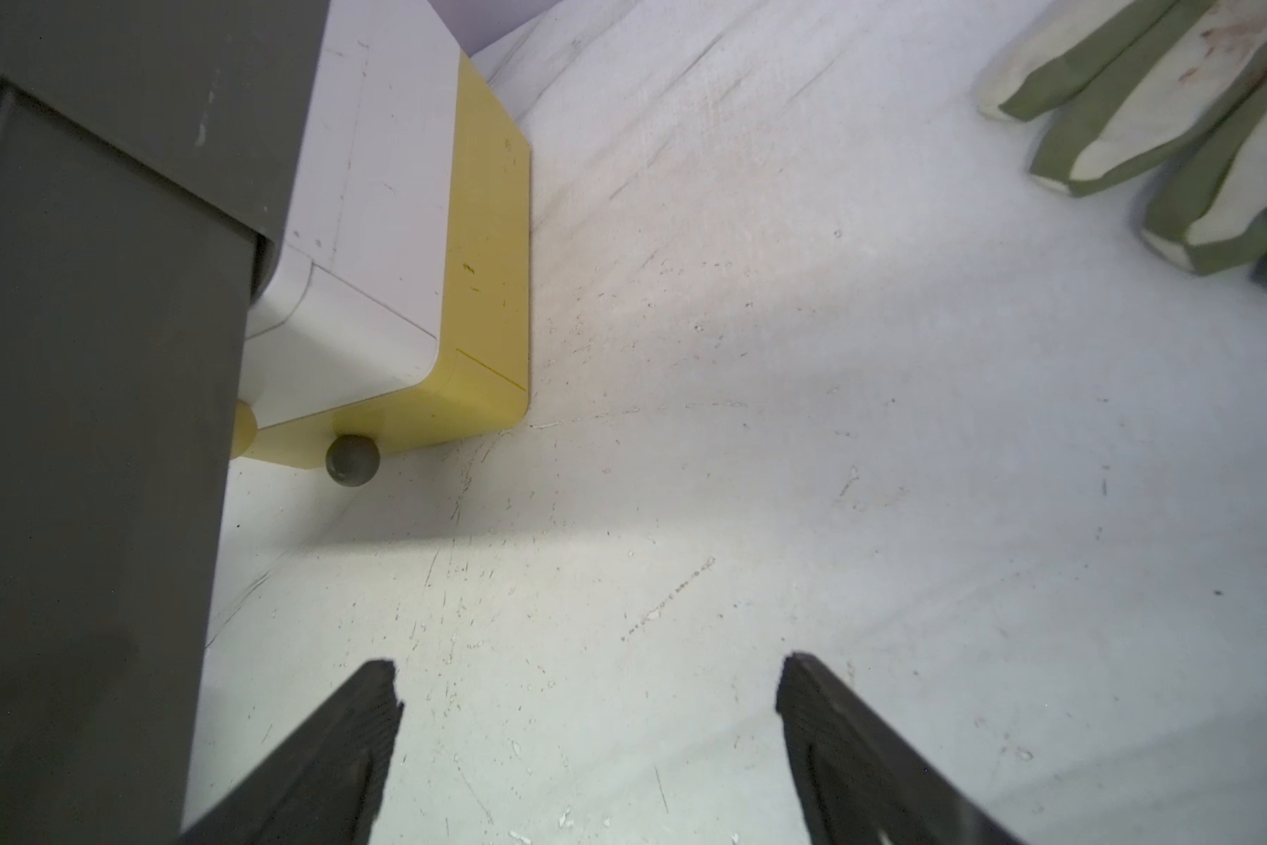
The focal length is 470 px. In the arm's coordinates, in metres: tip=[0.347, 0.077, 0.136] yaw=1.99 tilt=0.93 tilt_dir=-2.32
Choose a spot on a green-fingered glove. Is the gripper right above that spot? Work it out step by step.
Green-fingered glove: pixel (1142, 83)
Where the gripper would land: (722, 645)
Offset right in the picture ≈ 0.172 m
Offset up in the picture ≈ 0.183 m
Picture right, in the arm's axes = (cos(yaw), sin(yaw)) = (cos(1.99), sin(1.99)) = (-0.407, 0.913)
Picture up, in the arm's axes = (-sin(yaw), cos(yaw)) = (-0.913, -0.407)
Move = offset right × picture right + offset up × picture up = 0.172 × (-0.407, 0.913) + 0.183 × (-0.913, -0.407) = (-0.237, 0.083) m
Goal = tip + move = (0.347, 0.077) + (-0.237, 0.083) = (0.110, 0.160) m
Length of the move = √((-0.237)² + 0.083²) = 0.251 m
Lined up (within 0.02 m)? 0.251 ≥ 0.02, so no
